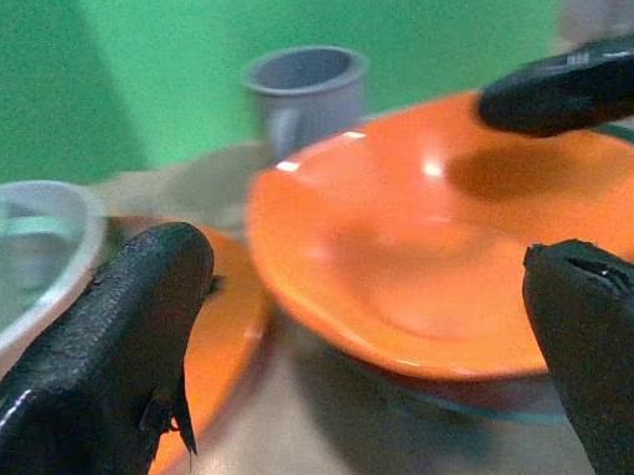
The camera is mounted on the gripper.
From the camera, how far is pixel column 154, row 72? (Unit: inches)
Answer:
15.2
What's the spatial distance between pixel column 386, row 155 and pixel column 292, row 243? (Unit: inches)
Answer:
3.5
Checking: how far is pixel column 395, row 176 from my camera right now? (Unit: inches)
Answer:
11.9
In this image, is pixel column 386, row 155 over 8.6 in away from the camera?
Answer:
Yes
nearer the camera? pixel column 153, row 31 or pixel column 443, row 399
Answer:
pixel column 443, row 399
Compute the depth of pixel column 233, row 429 in camera coordinates. (Unit: inches)
Answer:
9.5
For this image, determine the depth of pixel column 292, row 243. (Unit: inches)
Answer:
10.1
